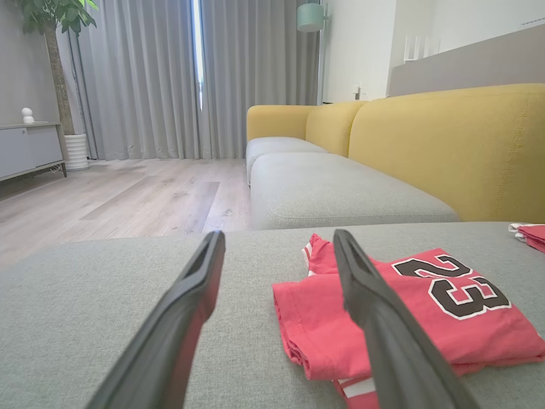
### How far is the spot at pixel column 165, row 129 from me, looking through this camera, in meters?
3.597m, roughly.

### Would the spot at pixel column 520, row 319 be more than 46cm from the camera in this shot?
No

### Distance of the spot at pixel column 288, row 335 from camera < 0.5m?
Yes

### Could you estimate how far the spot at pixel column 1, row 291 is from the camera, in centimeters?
Somewhere near 32.9cm.

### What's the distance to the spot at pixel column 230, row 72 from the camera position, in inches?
I'd estimate 136.8in.

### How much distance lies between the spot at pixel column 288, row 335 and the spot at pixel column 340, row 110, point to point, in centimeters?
They're about 184.9cm apart.

